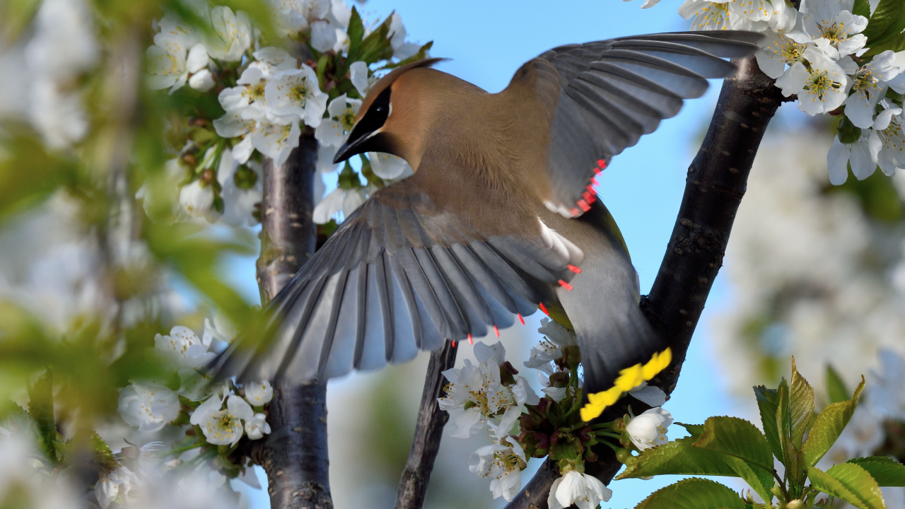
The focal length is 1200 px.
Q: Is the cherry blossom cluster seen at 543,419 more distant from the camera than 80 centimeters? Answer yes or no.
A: No.
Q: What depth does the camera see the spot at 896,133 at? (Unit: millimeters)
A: About 417 millimeters.
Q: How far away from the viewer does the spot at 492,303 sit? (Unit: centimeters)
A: About 42.2 centimeters.
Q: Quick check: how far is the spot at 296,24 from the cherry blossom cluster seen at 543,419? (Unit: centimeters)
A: About 22.3 centimeters.
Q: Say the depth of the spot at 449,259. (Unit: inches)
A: About 17.4 inches.
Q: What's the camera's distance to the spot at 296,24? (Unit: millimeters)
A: About 530 millimeters.
